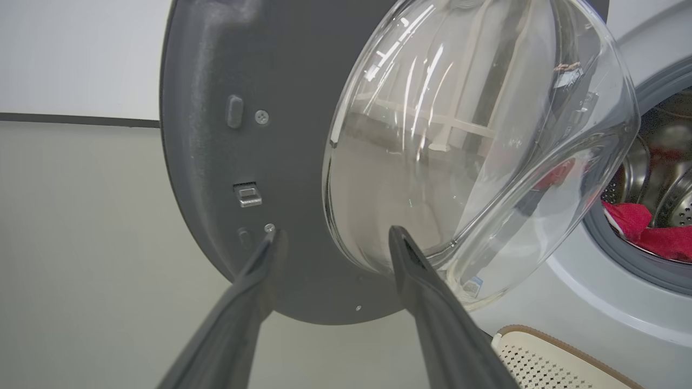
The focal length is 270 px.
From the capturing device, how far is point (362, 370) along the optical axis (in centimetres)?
48.2

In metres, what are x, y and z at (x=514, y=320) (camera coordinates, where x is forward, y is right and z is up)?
(0.505, 0.330, -0.255)

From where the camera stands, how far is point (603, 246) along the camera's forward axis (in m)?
0.386

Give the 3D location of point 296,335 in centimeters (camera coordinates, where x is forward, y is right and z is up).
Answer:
(52.4, -9.8, -29.3)

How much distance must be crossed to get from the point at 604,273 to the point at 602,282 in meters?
0.016

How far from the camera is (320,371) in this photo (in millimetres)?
473

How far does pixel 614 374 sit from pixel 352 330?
445 millimetres

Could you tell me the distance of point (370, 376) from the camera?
476mm

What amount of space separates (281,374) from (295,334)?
0.247 ft

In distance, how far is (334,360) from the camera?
1.618ft

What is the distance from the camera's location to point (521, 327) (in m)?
0.461

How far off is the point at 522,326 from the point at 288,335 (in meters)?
0.437

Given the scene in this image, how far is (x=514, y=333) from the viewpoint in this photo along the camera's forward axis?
1.496 feet

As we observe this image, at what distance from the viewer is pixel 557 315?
0.449 m

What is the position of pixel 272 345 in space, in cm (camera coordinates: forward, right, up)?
(50.3, -14.0, -30.0)

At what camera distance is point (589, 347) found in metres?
0.432
